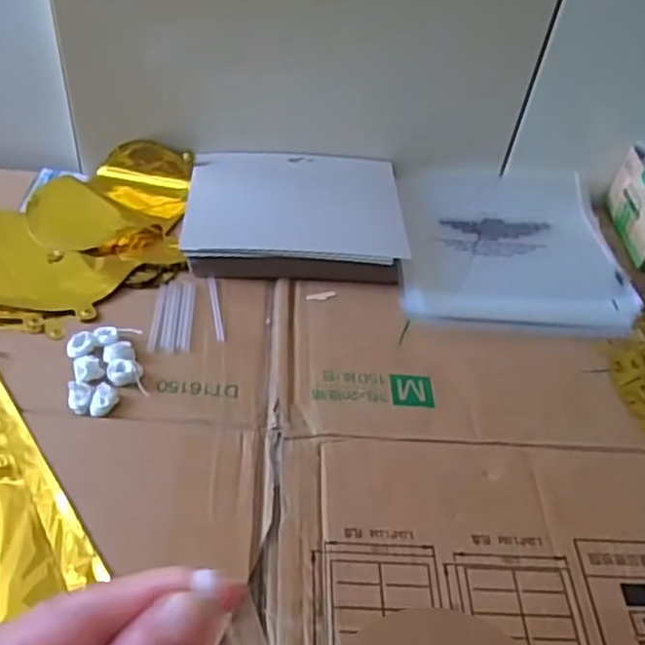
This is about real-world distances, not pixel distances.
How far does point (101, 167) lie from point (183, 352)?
300 mm

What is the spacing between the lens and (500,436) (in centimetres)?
53.8

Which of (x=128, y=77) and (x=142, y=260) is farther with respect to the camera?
(x=128, y=77)

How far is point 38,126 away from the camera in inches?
39.15

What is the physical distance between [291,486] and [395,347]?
0.171 m

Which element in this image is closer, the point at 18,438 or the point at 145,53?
the point at 18,438

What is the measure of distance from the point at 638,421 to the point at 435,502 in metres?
0.192

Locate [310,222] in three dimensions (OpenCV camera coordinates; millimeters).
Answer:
(-12, -98, 676)

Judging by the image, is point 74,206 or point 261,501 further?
point 74,206

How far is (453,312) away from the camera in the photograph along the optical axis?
63.0 cm

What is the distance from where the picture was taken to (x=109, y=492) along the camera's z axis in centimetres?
46.0

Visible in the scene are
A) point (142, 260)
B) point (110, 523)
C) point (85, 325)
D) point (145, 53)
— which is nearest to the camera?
point (110, 523)

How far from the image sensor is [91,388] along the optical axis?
0.513m

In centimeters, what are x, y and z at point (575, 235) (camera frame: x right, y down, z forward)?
(26.1, -9.0, 73.0)

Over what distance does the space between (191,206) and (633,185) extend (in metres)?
0.455

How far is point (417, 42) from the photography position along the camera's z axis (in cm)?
74.8

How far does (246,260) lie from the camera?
0.648m

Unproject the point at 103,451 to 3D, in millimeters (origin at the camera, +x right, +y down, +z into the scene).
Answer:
(-158, 93, 483)

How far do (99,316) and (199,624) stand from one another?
0.428 meters

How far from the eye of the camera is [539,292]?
66.0 cm

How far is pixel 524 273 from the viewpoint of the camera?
0.678m

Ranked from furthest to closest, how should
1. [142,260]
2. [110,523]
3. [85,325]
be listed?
[142,260] > [85,325] > [110,523]

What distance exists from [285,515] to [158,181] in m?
0.433
